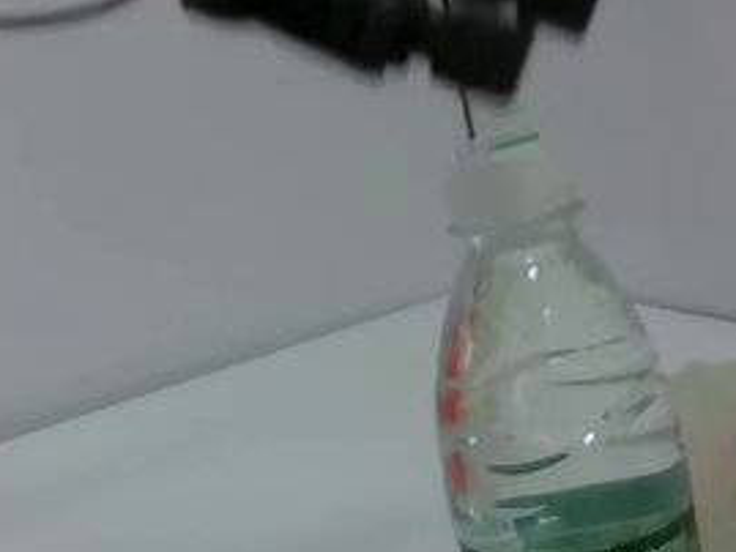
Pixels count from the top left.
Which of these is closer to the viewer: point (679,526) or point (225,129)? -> Point (679,526)
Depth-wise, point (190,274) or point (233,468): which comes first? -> Point (233,468)
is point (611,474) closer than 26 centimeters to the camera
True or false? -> False
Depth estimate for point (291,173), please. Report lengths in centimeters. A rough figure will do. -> ~97 centimeters
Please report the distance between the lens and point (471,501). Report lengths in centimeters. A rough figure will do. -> ~41 centimeters
